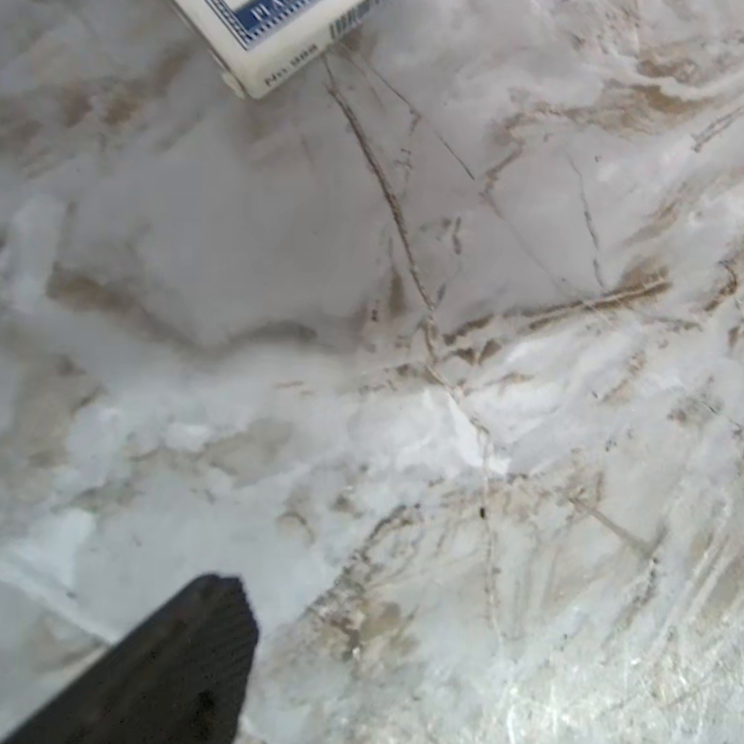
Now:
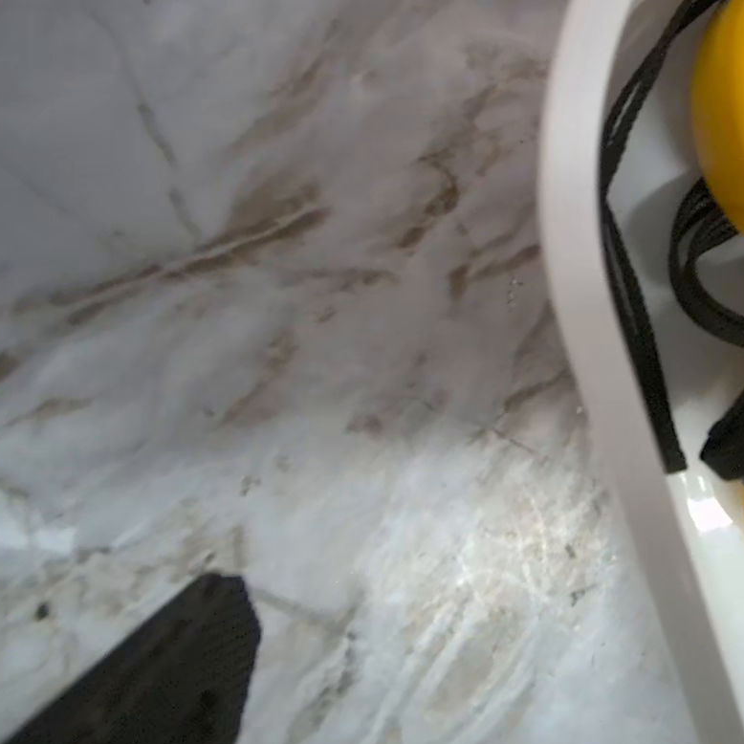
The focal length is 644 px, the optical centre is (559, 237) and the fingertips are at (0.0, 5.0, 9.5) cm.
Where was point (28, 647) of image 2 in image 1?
[468, 538]
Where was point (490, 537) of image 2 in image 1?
[740, 503]
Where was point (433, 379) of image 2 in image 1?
[716, 393]
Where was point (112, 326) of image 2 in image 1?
[551, 333]
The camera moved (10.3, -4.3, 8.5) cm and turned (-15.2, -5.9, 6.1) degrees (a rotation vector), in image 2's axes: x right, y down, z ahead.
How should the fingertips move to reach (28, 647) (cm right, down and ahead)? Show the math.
In image 1: (468, 538)
Lens distortion: small
Without the rotation = (468, 538) rotated by (15.2, 5.9, -6.1) degrees = (561, 351)
Disparity in x = 561 - 28 = 533 px
Pixels from centre = 561 - 559 = 2 px
Depth = (focal length · move right - pixels from centre · move ahead) / disparity = (644 · 10.3 - 2 · 8.5) / 533 = (6633.2 - 17) / 533 = 6616.2 / 533 = 12.4 cm
Right of the camera ≈ -10.2 cm
Down from the camera ≈ 7.4 cm
From the fingertips = (right, down, depth) - fingertips = (-10.2, 7.4, 12.4) - (0.0, 5.0, 9.5) = (-10.2, 2.4, 2.9) cm
Between the fingers? no
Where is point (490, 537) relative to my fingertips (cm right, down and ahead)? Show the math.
In image 1: (740, 503)
Lens distortion: small
Without the rotation = (740, 503) rotated by (15.2, 5.9, -6.1) degrees = (817, 302)
Disparity in x = 817 - 490 = 327 px
Pixels from centre = 817 - 559 = 258 px
Depth = (focal length · move right - pixels from centre · move ahead) / disparity = (644 · 10.3 - 258 · 8.5) / 327 = (6633.2 - 2193) / 327 = 4440.2 / 327 = 13.6 cm
Right of the camera ≈ -1.4 cm
Down from the camera ≈ 5.9 cm
From the fingertips = (right, down, depth) - fingertips = (-1.4, 5.9, 13.6) - (0.0, 5.0, 9.5) = (-1.4, 0.9, 4.1) cm
Between the fingers? no
